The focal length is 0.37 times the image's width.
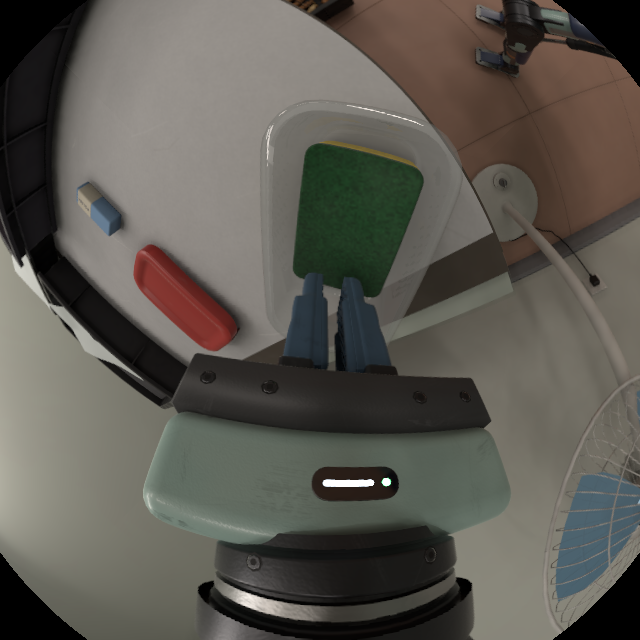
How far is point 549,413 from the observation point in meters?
0.412

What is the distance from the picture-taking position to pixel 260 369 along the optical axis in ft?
0.214

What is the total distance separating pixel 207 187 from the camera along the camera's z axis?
0.165 m

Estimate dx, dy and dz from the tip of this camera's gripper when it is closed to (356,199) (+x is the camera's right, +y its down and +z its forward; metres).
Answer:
(0.013, -0.049, -0.035)

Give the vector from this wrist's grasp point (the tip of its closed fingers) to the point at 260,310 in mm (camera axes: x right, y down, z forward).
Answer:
(-74, 6, 113)

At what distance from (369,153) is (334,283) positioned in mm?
90

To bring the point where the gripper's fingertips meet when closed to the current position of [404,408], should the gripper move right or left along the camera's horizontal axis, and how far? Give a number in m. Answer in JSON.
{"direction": "right", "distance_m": 0.017}

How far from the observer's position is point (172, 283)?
0.781ft

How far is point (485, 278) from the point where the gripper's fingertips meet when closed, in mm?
132

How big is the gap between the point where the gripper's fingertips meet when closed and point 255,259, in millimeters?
99

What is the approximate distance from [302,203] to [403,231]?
0.060m

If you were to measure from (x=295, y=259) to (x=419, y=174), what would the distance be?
0.096 meters

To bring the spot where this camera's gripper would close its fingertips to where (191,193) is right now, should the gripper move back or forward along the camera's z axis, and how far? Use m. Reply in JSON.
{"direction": "forward", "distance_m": 0.019}

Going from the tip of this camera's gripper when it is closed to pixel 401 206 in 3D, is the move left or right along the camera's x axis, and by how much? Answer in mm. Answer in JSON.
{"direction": "right", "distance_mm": 37}

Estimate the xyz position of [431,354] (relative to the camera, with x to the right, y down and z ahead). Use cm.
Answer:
(46.4, 14.3, 91.1)

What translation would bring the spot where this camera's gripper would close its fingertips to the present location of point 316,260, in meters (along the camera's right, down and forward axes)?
(-0.009, -0.023, 0.002)

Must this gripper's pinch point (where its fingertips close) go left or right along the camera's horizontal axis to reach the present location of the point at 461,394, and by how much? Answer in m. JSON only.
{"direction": "right", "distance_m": 0.039}

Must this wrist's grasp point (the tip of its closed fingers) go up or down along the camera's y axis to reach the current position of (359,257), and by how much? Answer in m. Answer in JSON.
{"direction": "up", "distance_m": 0.023}

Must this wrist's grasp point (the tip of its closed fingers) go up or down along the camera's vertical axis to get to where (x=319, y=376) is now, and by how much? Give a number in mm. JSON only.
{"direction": "down", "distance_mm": 33}

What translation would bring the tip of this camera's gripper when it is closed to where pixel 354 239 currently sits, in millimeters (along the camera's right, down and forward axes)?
(14, -32, -16)
